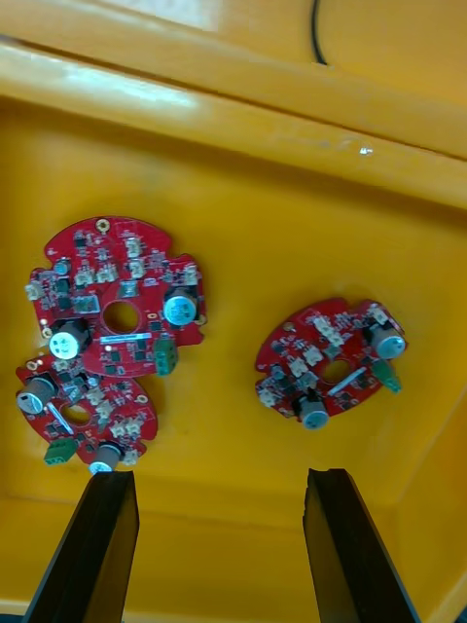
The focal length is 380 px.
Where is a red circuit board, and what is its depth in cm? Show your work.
Pixel: (101, 263)
Edge pixels: (54, 236), (160, 337)
Span in the image = sqrt((160 - 54)^2 + (337 - 236)^2) = 146 px
Real span: about 7.5 cm
Depth = focal length * real span / span in the image = 380 * 7.5 / 146 = 19.5 cm
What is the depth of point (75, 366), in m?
0.223
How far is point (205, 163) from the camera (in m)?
0.188
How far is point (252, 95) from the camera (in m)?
0.122
